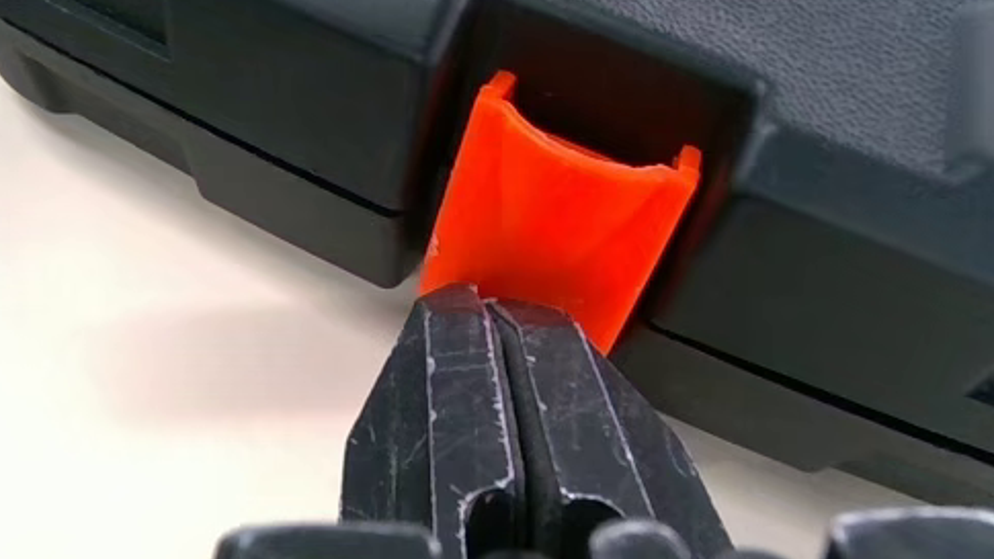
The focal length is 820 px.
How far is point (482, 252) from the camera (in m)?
0.105
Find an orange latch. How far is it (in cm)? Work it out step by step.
Position in the image: (552, 224)
Edge pixels: (452, 178), (662, 248)
Size in the image = sqrt((662 - 452)^2 + (248 - 178)^2) = 221 px
Real size: about 2.7 cm
Depth = focal length * real size / size in the image = 820 * 2.7 / 221 = 10.0 cm
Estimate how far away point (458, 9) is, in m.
0.093
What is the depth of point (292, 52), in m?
0.102
